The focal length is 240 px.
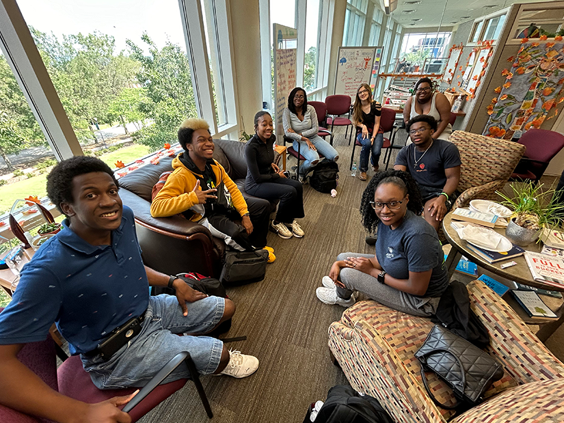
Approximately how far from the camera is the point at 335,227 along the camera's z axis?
2.77 metres

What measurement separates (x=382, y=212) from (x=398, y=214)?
75 millimetres

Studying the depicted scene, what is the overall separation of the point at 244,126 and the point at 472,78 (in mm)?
3412

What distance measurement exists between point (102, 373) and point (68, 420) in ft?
0.86

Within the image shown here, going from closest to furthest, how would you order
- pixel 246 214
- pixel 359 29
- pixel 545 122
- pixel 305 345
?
pixel 305 345 < pixel 246 214 < pixel 545 122 < pixel 359 29

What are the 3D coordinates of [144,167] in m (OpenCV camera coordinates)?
(-1.24, -0.40, 2.12)

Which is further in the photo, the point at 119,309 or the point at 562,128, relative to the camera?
the point at 562,128

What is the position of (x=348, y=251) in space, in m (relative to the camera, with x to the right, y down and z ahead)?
(0.65, 0.39, 2.42)

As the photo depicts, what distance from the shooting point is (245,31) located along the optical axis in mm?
3142

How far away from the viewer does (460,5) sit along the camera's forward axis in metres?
8.29

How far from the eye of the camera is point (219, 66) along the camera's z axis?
10.7 ft

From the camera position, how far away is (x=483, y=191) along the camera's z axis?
214 centimetres

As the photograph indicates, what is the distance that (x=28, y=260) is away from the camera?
4.33 ft

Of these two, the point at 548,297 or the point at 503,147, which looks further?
the point at 503,147

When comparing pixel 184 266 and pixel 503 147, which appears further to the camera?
pixel 503 147

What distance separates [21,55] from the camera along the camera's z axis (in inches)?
57.4

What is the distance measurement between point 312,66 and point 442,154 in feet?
17.2

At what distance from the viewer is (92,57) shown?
6.45 ft

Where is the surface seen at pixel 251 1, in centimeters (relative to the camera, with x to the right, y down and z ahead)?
(-39, -270, 309)

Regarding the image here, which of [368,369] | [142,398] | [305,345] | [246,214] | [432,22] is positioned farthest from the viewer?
[432,22]

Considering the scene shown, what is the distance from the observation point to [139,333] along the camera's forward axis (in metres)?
1.05

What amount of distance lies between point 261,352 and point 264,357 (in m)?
0.04

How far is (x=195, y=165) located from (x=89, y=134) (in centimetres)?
105
